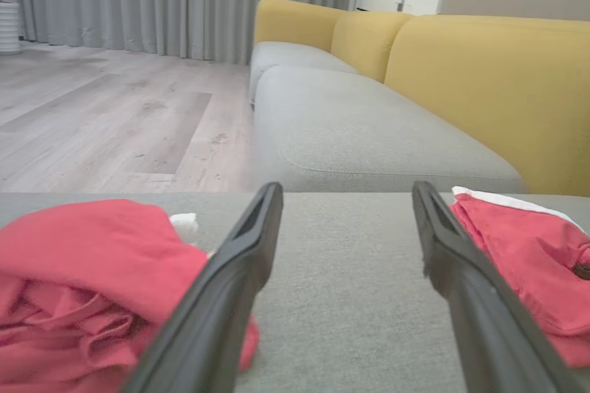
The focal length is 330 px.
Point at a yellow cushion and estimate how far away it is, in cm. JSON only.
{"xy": [572, 92], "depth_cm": 68.4}
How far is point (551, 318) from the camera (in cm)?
22.2
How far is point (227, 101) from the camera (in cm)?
207.9
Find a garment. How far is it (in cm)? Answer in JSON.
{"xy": [45, 301], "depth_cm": 15.0}
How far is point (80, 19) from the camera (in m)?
2.94
